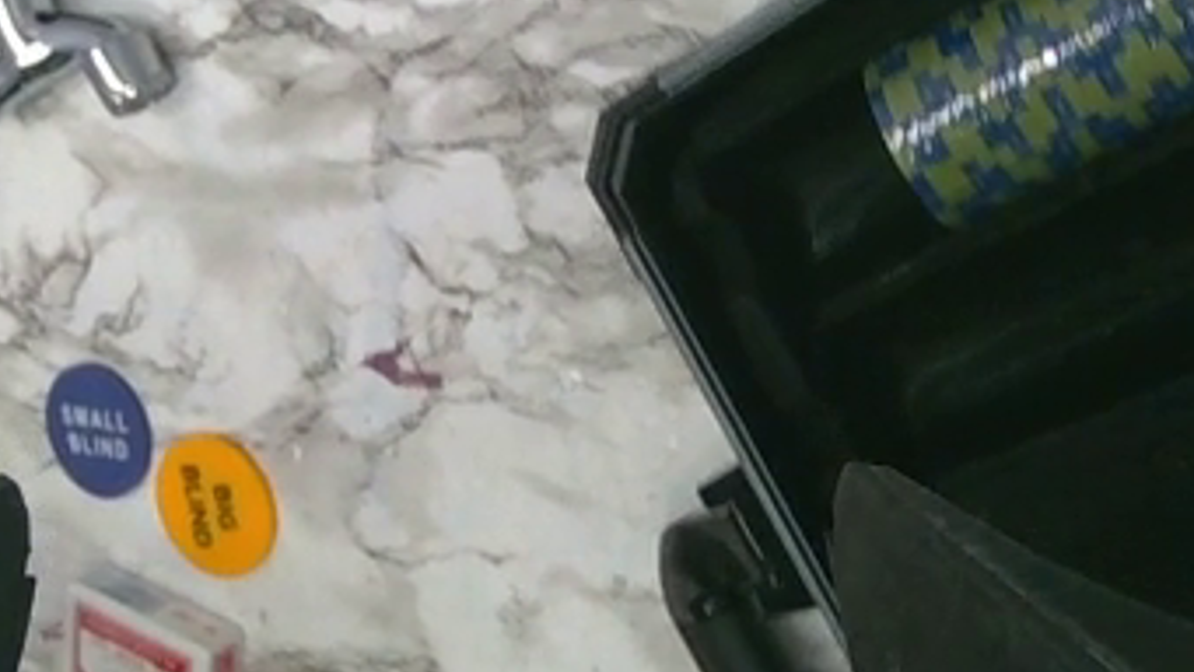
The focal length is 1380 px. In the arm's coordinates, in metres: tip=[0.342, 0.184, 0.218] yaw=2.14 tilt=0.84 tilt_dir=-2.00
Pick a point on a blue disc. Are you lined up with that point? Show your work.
Blue disc: at (96, 414)
Spot straight below the gripper: (886, 269)
Gap right in the picture: about -0.273 m
Gap up in the picture: about -0.070 m
Picture right, in the arm's axes = (cos(yaw), sin(yaw)) = (cos(2.14), sin(2.14)) = (-0.539, 0.842)
Picture up, in the arm's axes = (-sin(yaw), cos(yaw)) = (-0.842, -0.539)
Move = gap right * picture right + gap up * picture up = -0.273 * (-0.539, 0.842) + (-0.070) * (-0.842, -0.539) = (0.206, -0.192) m
Goal = tip + move = (0.342, 0.184) + (0.206, -0.192) = (0.548, -0.008) m
Length of the move = sqrt(0.206^2 + (-0.192)^2) = 0.282 m
Lined up (within 0.02 m)? 0.282 >= 0.02, so no
